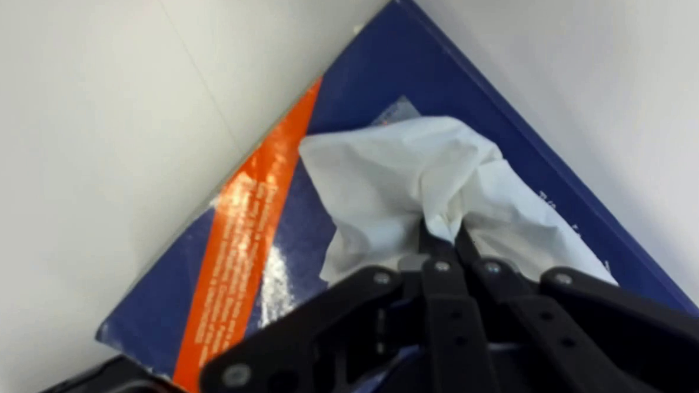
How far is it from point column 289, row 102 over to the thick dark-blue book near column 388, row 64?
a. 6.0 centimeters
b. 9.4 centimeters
a.
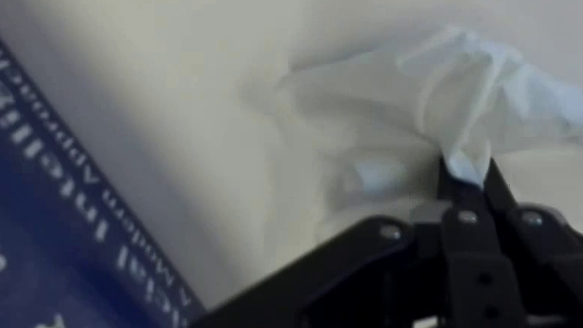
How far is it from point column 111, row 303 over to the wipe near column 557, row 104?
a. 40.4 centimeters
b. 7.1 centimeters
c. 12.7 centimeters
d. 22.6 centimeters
c.
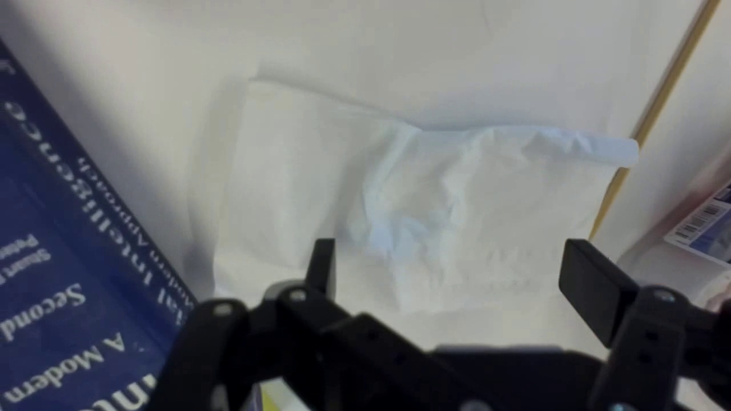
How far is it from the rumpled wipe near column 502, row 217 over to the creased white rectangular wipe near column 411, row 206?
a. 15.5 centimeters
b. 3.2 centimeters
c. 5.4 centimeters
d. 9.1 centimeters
c.
